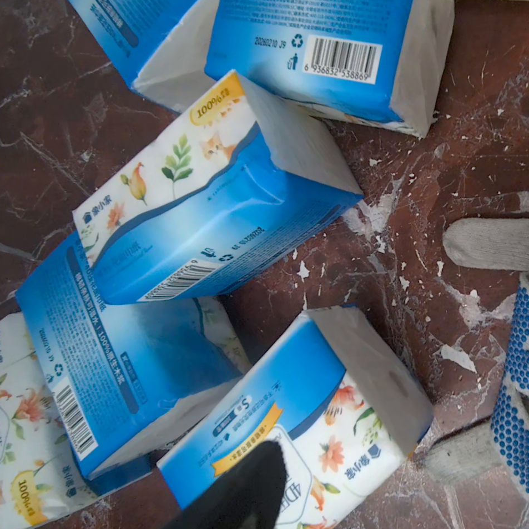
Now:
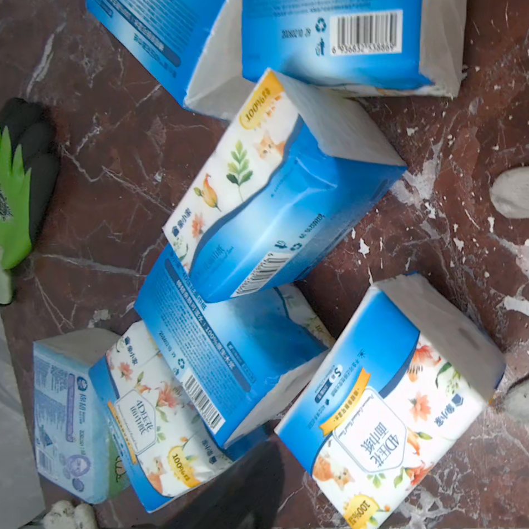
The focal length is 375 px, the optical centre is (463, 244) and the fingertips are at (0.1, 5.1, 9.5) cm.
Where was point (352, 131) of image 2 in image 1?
[310, 150]
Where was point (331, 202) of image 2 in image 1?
[275, 217]
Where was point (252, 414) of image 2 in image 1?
[135, 441]
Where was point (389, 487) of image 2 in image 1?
out of view
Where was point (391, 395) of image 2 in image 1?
[301, 437]
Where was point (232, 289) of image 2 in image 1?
[141, 292]
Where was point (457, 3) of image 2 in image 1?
[437, 52]
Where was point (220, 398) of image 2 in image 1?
[98, 417]
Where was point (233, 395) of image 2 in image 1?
[115, 415]
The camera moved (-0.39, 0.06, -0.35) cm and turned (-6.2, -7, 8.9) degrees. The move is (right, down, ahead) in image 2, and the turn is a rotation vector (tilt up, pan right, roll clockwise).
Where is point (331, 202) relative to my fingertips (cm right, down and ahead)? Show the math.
Same point in image 1: (275, 217)
Lens distortion: small
Without the rotation = (275, 217) rotated by (6.2, 7, -8.9) degrees = (323, 203)
Shift in x = 323 - 331 = -8 px, too small to triangulate
Depth: about 22.7 cm
Right of the camera: about -8.0 cm
Down from the camera: about -2.3 cm
From the fingertips = (right, down, depth) - fingertips = (-8.0, -2.3, 22.7) - (0.1, 5.1, 9.5) = (-8.1, -7.4, 13.2) cm
Would closing now pinch that exact spot? no
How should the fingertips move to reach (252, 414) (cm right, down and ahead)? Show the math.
Same point in image 1: (135, 441)
Lens distortion: small
Without the rotation = (135, 441) rotated by (6.2, 7, -8.9) degrees = (248, 416)
Shift in x = 248 - 252 = -4 px, too small to triangulate
Depth: about 27.3 cm
Right of the camera: about -15.3 cm
Down from the camera: about 11.6 cm
From the fingertips = (right, down, depth) - fingertips = (-15.3, 11.6, 27.3) - (0.1, 5.1, 9.5) = (-15.4, 6.5, 17.8) cm
Would closing now pinch that exact spot? no
